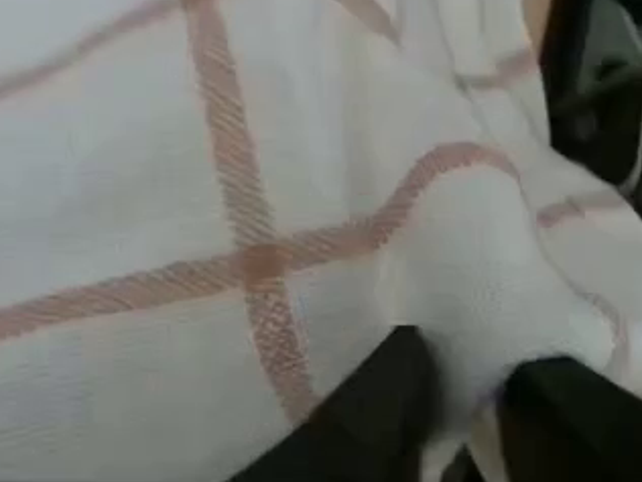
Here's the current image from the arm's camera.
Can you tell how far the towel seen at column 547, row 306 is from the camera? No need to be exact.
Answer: 10cm
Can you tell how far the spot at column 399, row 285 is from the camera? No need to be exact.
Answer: 11cm
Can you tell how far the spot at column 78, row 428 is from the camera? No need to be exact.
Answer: 10cm
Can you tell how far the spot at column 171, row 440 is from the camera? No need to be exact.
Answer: 10cm
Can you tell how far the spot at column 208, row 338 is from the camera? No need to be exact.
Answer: 11cm
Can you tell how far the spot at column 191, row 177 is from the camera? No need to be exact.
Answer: 12cm
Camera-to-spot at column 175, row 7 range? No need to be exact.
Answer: 13cm
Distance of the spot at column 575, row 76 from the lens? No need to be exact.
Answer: 24cm
